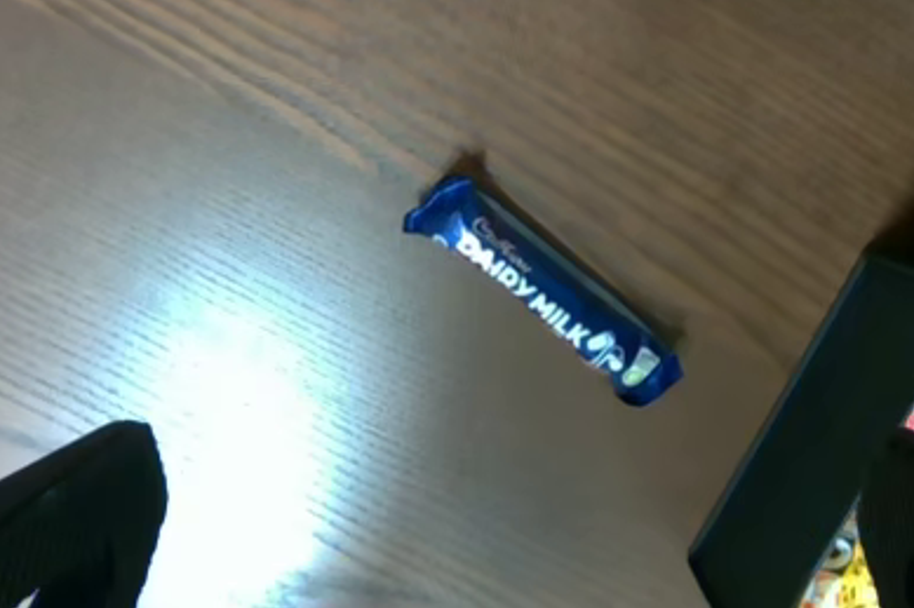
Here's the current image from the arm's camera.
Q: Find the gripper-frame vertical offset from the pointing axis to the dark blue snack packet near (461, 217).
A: down: 8.3 centimeters
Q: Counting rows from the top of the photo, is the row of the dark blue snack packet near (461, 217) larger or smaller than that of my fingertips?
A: smaller
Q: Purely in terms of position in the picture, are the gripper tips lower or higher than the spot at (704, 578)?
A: higher
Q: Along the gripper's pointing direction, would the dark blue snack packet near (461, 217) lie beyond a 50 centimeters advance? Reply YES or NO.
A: NO
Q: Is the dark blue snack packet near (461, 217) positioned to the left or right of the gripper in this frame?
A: left
